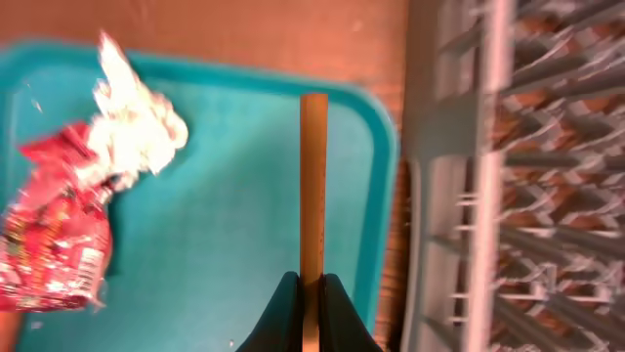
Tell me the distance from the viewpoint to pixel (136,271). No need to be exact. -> roughly 24 centimeters
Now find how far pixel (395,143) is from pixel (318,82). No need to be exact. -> roughly 7 centimeters
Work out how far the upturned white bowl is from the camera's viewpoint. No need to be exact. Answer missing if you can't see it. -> missing
